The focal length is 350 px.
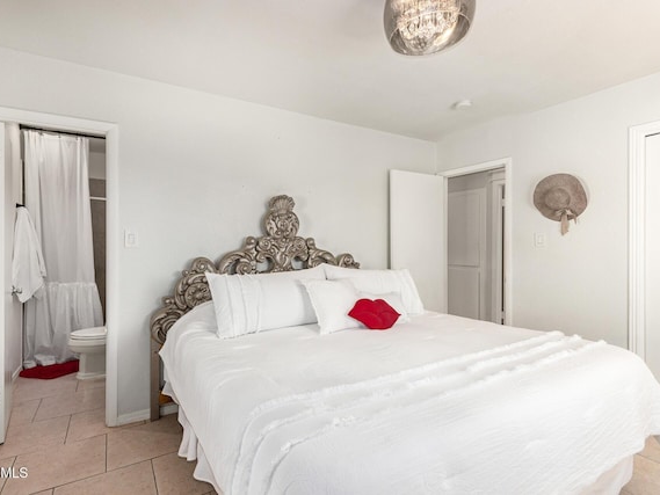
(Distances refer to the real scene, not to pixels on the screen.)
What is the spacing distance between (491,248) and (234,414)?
168 inches

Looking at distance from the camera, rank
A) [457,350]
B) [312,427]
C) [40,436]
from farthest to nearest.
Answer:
1. [40,436]
2. [457,350]
3. [312,427]

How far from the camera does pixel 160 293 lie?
2523 millimetres

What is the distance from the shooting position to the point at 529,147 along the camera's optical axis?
3.19 m

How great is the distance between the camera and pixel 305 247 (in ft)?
10.0

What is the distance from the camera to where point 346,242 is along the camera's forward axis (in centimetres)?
341

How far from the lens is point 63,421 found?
2406 millimetres

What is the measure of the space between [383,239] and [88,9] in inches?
112

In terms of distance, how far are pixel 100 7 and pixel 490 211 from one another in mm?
4445

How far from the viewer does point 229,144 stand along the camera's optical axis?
9.14 ft

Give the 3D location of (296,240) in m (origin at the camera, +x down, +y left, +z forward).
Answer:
(-0.06, 0.29, 3.00)

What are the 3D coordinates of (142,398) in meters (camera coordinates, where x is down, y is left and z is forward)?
(1.08, 1.35, 2.48)

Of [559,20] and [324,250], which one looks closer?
[559,20]

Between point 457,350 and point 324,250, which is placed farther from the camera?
point 324,250

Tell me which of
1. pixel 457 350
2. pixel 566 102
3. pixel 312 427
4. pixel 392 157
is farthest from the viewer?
pixel 392 157

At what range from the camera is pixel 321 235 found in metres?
3.26

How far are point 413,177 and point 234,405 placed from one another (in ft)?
10.0

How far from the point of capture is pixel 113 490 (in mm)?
1725

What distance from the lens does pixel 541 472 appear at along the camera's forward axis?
1197 mm

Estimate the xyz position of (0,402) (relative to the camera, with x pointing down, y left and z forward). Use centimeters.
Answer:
(97, 205, 212)

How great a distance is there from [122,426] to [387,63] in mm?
2998

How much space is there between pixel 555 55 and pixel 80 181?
441 cm

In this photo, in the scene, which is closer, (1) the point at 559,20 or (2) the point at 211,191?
(1) the point at 559,20
